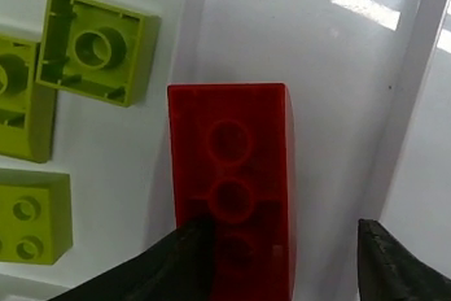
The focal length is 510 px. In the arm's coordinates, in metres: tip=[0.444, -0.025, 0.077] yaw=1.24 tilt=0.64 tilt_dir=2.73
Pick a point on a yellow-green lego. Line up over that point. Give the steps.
Yellow-green lego: at (18, 210)
Going straight down, the gripper lands at: (282, 230)
Gap right in the picture ≈ -0.097 m
Gap up in the picture ≈ -0.006 m (measured in the arm's xy plane; from this camera angle, the point appears above the landing spot)
Picture right, in the arm's axes = (cos(yaw), sin(yaw)) = (cos(1.24), sin(1.24)) = (0.325, 0.946)
Picture up, in the arm's axes = (-sin(yaw), cos(yaw)) = (-0.946, 0.325)
Move = gap right × picture right + gap up × picture up = -0.097 × (0.325, 0.946) + (-0.006) × (-0.946, 0.325) = (-0.026, -0.094) m
New position = tip + move = (0.444, -0.025) + (-0.026, -0.094) = (0.418, -0.119) m
Distance to move = √((-0.026)² + (-0.094)²) = 0.098 m
Lined up already (within 0.02 m)? 0.098 ≥ 0.02, so no
